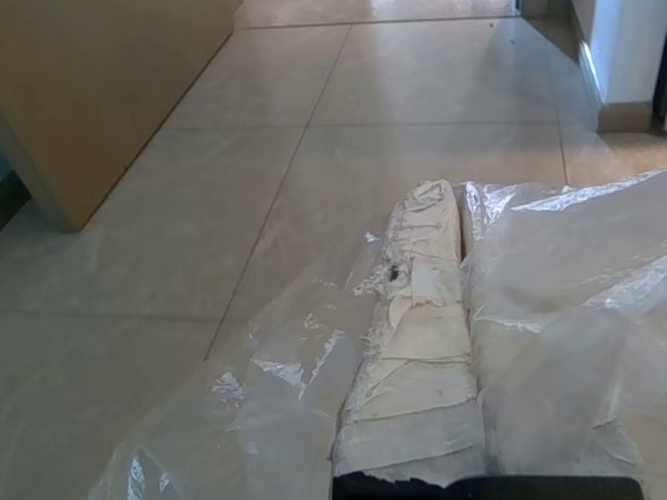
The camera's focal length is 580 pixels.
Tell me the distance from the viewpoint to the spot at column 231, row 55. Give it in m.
Approximately 1.833 metres.
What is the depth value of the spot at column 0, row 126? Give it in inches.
The depth is 43.7 inches.
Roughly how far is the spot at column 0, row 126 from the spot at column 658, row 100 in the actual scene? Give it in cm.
I get 128.9 centimetres.
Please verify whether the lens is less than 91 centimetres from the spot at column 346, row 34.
No.
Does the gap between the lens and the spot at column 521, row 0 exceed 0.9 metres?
Yes.
